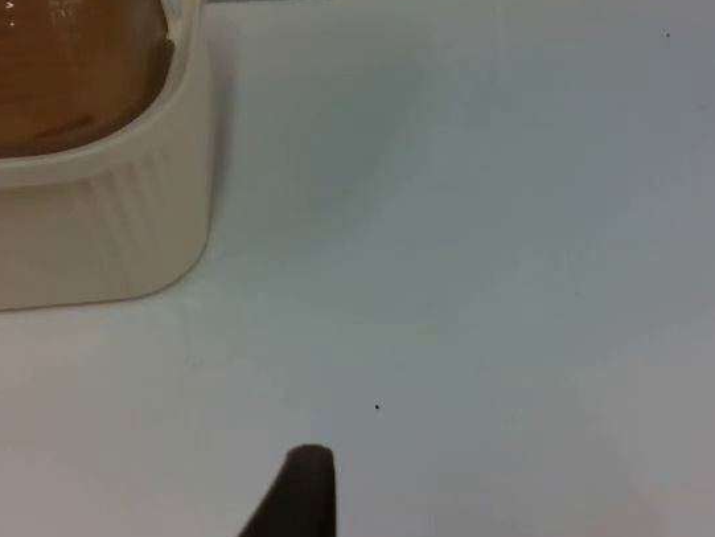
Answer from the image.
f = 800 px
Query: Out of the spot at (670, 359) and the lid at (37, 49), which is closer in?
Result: Pretty sure it's the lid at (37, 49).
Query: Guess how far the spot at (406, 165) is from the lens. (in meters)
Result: 0.574 m, roughly.
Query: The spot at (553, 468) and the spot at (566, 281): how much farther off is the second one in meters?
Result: The spot at (566, 281) sits 0.081 m further back.
